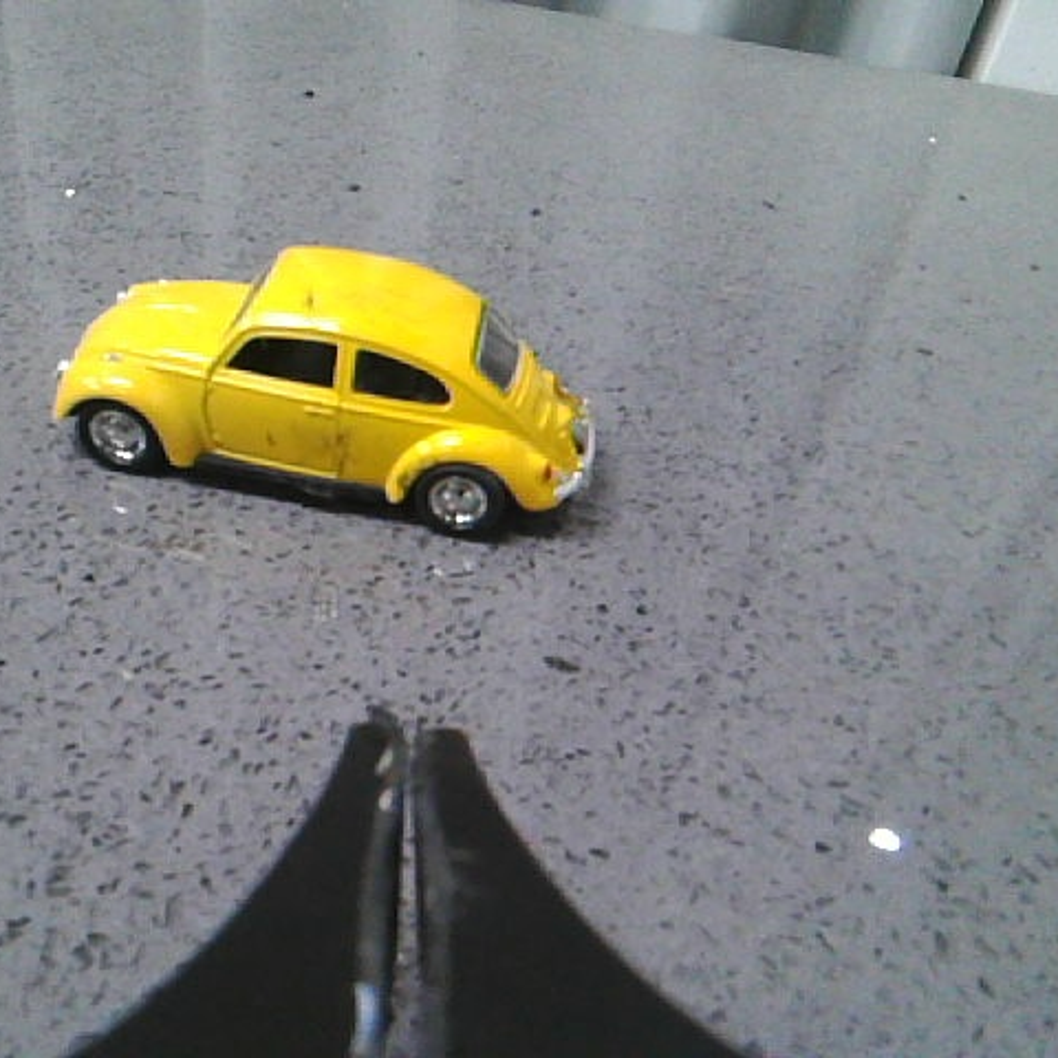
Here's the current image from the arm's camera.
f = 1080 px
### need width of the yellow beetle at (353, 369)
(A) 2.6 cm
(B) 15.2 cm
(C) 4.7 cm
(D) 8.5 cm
(C) 4.7 cm

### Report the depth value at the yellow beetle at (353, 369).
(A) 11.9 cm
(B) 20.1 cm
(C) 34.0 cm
(B) 20.1 cm

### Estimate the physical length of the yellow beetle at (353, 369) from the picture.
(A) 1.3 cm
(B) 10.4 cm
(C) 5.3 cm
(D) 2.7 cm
(B) 10.4 cm

